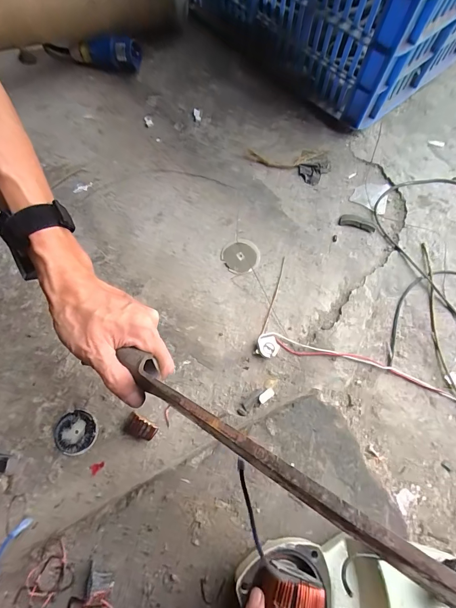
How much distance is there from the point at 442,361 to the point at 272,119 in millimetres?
471

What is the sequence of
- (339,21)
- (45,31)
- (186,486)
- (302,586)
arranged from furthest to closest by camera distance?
(45,31), (339,21), (186,486), (302,586)

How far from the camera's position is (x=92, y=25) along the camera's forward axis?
0.54 meters

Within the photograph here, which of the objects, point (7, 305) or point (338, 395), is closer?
point (338, 395)

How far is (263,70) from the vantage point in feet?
1.85

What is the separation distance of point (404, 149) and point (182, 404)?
55.9cm

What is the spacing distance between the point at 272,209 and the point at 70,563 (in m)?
0.49

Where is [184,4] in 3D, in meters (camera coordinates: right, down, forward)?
(-0.077, -0.537, 0.538)

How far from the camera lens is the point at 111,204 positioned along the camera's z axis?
498 millimetres

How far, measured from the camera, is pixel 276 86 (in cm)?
55.2

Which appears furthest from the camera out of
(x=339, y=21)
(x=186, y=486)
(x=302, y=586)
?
(x=339, y=21)

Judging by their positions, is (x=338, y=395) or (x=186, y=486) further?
(x=338, y=395)

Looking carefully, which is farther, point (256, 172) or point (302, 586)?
point (256, 172)

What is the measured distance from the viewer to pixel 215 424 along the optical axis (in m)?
0.19

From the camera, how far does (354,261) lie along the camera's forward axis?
465 millimetres

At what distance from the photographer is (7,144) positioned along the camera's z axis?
258 millimetres

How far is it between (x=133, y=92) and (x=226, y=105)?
0.573 feet

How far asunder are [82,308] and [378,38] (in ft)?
1.60

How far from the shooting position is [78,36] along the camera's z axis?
561mm

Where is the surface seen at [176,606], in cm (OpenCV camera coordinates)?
(-4.8, 28.5, 31.3)

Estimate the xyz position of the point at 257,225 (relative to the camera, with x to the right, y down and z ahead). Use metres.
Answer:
(0.046, -0.122, 0.483)

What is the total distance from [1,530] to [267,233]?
0.50m

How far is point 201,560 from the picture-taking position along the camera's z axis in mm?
323
